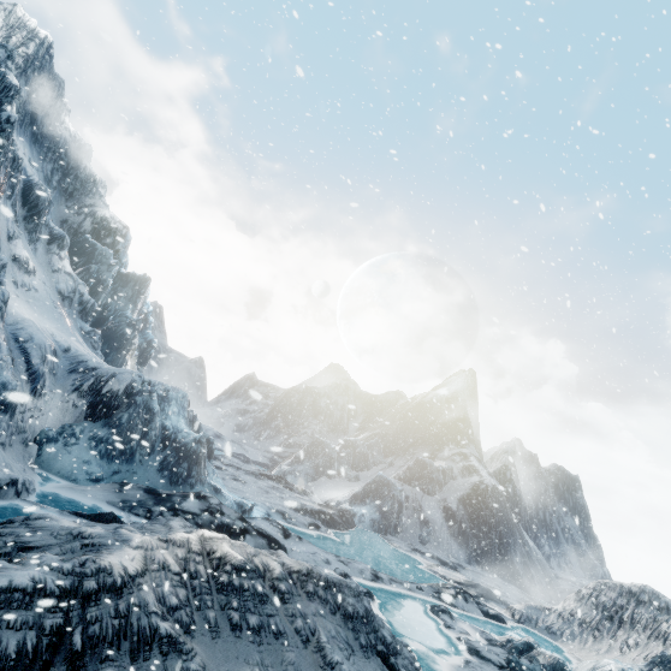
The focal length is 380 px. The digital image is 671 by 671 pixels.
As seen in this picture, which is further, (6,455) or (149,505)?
(149,505)

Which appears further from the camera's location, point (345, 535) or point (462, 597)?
point (345, 535)

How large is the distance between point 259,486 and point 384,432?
123ft

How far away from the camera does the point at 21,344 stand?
743 inches

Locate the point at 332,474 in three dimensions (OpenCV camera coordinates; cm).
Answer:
(-25, 2030, 5654)

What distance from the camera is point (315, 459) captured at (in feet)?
189

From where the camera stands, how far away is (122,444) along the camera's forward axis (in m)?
19.8

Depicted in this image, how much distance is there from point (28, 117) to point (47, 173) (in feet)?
14.6

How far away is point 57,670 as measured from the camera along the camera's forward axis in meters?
6.01

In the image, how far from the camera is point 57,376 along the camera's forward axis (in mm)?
20050

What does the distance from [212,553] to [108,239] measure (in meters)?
36.7

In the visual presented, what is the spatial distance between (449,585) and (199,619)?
20.6 m

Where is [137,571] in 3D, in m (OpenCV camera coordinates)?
(-4.14, 4.98, 8.37)

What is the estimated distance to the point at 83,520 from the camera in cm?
1309

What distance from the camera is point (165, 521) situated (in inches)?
549

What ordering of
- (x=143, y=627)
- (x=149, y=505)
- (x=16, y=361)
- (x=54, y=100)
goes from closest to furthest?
(x=143, y=627), (x=149, y=505), (x=16, y=361), (x=54, y=100)

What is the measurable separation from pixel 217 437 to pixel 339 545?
52.1 meters

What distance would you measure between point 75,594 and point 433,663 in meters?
12.1

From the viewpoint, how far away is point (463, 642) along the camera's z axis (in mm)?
16031

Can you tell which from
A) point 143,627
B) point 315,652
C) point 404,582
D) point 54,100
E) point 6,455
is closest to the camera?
point 143,627

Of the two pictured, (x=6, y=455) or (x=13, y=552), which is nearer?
(x=13, y=552)

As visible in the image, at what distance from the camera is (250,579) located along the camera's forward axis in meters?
10.4

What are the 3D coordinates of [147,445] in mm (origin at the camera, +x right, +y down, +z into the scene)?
(-9855, 5809, 20838)
